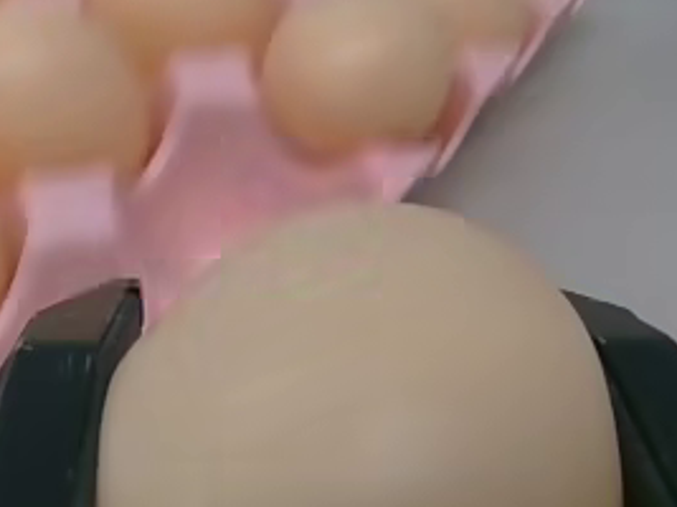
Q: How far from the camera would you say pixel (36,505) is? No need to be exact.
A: 6 cm
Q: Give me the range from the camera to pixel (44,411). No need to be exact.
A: 7 cm
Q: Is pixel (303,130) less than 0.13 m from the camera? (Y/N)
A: N
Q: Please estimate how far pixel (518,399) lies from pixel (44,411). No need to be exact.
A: 3 cm
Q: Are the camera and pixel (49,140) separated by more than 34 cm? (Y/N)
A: N
